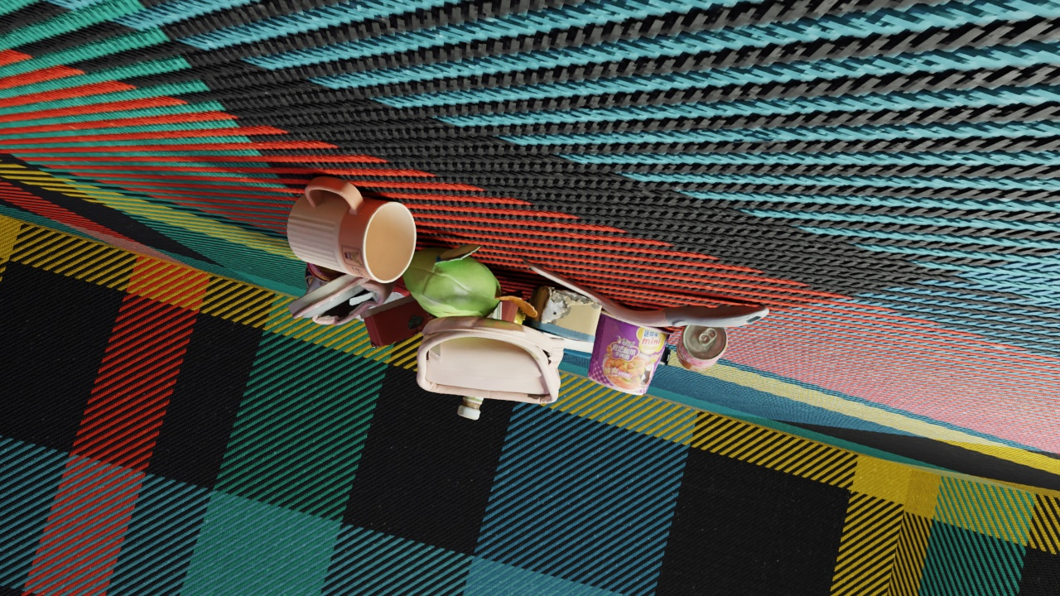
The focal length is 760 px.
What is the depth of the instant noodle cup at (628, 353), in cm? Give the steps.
Edge pixels: (595, 335), (663, 356)
Real size parallel to the image plane: about 9.9 cm
Size in the image = sqrt((663 - 595)^2 + (356 - 335)^2) = 71 px
Distance from the camera = focal length * real size / size in the image = 760 * 9.9 / 71 = 106.0 cm
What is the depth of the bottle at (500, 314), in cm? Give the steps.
Edge pixels: (513, 303), (461, 417)
Real size parallel to the image plane: about 19.7 cm
Size in the image = sqrt((513 - 461)^2 + (417 - 303)^2) = 125 px
Distance from the camera = focal length * real size / size in the image = 760 * 19.7 / 125 = 119.8 cm
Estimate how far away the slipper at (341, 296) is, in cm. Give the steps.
Edge pixels: (292, 316), (392, 283)
Real size parallel to the image plane: about 14.1 cm
Size in the image = sqrt((392 - 292)^2 + (316 - 283)^2) = 105 px
Distance from the camera = focal length * real size / size in the image = 760 * 14.1 / 105 = 102.1 cm
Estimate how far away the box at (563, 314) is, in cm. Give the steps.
Edge pixels: (529, 301), (599, 317)
Real size parallel to the image plane: about 9.8 cm
Size in the image = sqrt((599 - 529)^2 + (317 - 301)^2) = 72 px
Distance from the camera = focal length * real size / size in the image = 760 * 9.8 / 72 = 103.4 cm
